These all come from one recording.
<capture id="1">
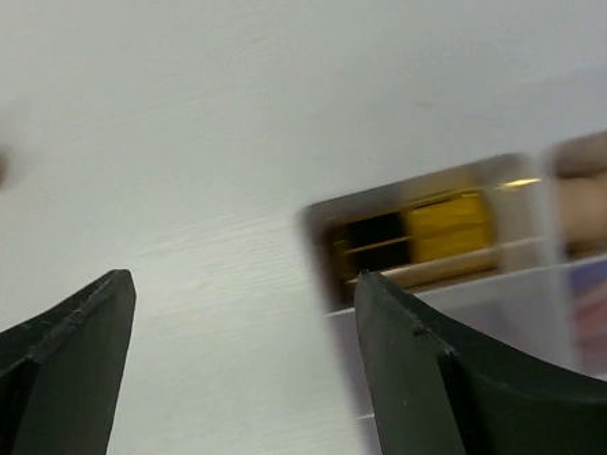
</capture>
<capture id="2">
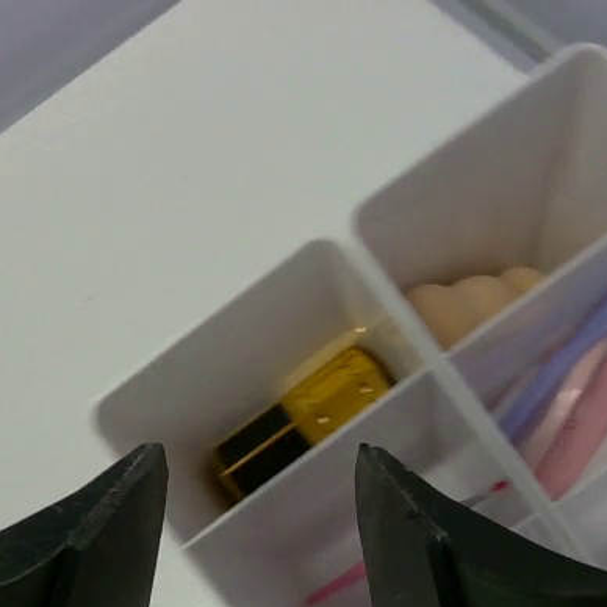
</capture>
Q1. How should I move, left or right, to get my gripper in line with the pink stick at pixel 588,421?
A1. right

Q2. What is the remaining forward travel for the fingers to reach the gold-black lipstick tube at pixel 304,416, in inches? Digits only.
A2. 2.6

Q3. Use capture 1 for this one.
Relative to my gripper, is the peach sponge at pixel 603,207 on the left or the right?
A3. right

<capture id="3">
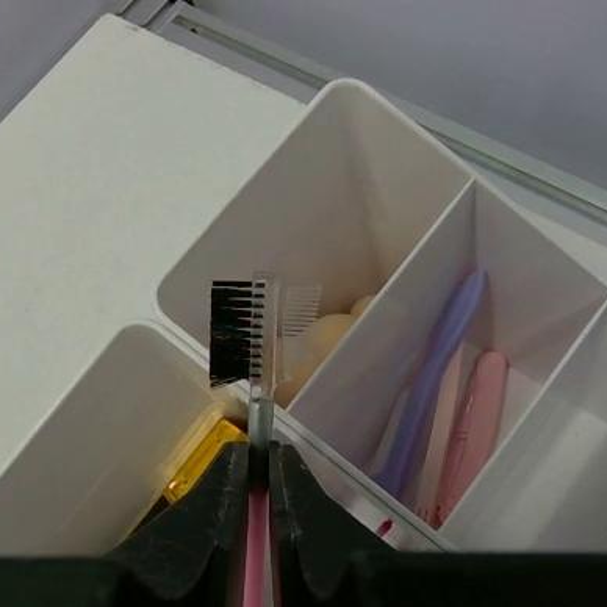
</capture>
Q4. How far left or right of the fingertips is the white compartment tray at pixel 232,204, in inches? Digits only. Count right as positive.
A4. -0.3

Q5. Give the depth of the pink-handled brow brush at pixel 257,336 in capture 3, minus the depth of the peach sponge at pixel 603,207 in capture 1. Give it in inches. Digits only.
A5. -5.0

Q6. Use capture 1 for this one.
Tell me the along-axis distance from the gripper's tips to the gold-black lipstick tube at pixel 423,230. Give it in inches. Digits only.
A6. 3.7

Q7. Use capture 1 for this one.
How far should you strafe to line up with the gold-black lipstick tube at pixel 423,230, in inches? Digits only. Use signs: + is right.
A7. 3.7

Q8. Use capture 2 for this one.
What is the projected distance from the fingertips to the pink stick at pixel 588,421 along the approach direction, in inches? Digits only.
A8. 2.9

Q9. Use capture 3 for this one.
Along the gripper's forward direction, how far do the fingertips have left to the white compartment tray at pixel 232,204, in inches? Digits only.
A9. 2.9

